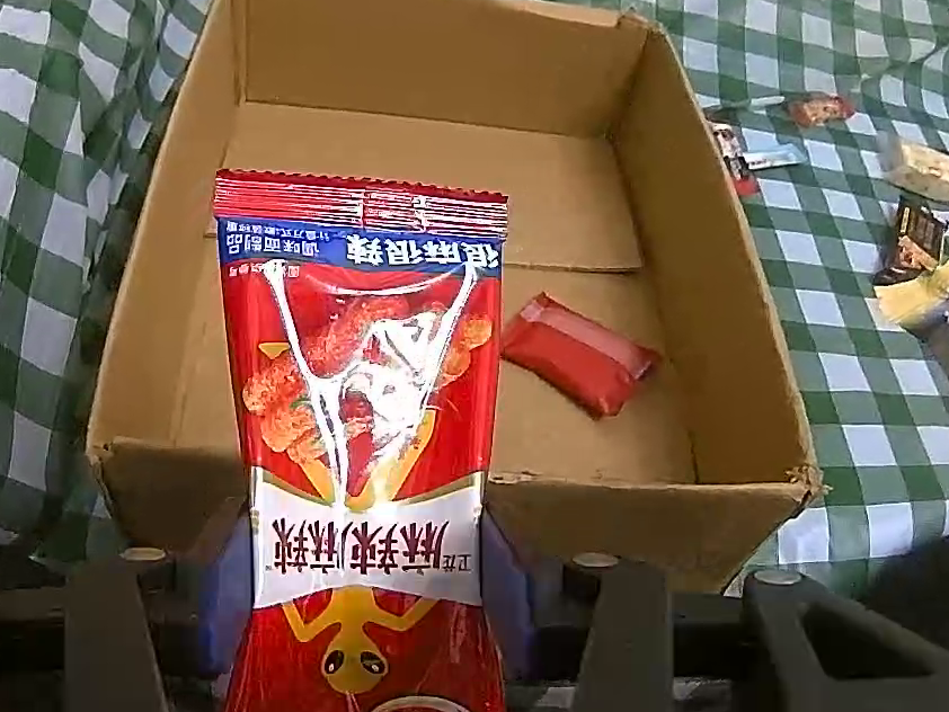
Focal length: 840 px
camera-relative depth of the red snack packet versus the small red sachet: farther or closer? Closer.
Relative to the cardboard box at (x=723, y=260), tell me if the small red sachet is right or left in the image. Left.
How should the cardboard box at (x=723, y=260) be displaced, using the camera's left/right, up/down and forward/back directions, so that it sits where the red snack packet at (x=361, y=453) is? Left 17.8cm, down 5.2cm, back 24.7cm.
